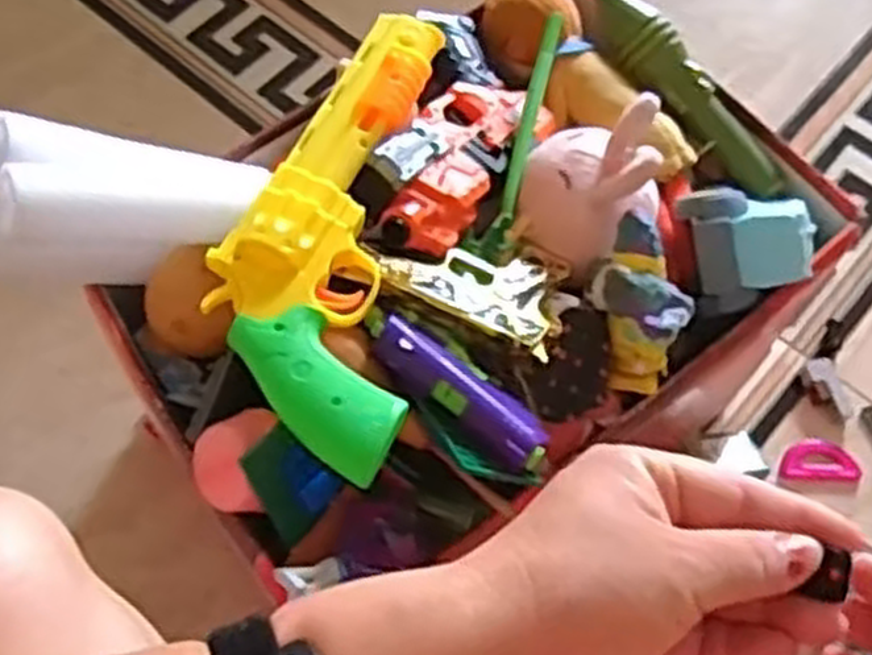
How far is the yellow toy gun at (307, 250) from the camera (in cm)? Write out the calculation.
Edge pixels: (397, 14), (354, 486)
Physical size: about 24.4 cm
Size in the image = sqrt((397 - 354)^2 + (486 - 14)^2) = 474 px
Focal length: about 1040 px
Distance from the camera = focal length * physical size / size in the image = 1040 * 24.4 / 474 = 53.5 cm
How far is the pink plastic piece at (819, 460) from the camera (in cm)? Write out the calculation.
Edge pixels: (777, 466), (861, 468)
Physical size: about 6.5 cm
Size in the image = sqrt((861 - 777)^2 + (468 - 466)^2) = 84 px
Distance from the camera = focal length * physical size / size in the image = 1040 * 6.5 / 84 = 80.5 cm
